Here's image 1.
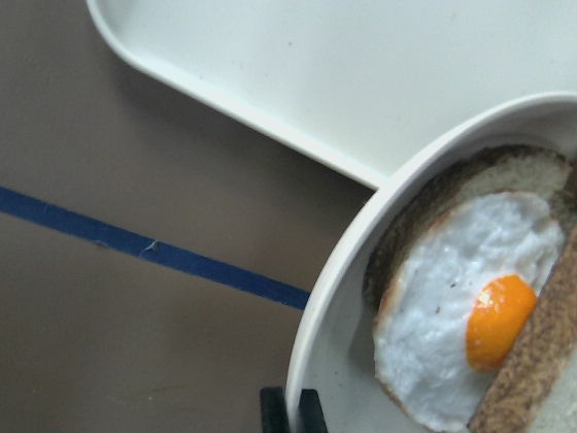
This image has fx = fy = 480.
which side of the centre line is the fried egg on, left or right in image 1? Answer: Right.
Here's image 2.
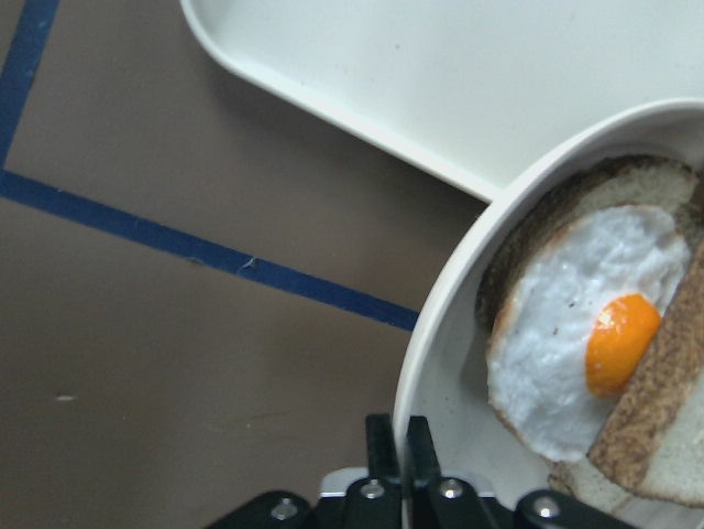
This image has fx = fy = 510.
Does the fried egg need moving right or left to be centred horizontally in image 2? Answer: Left.
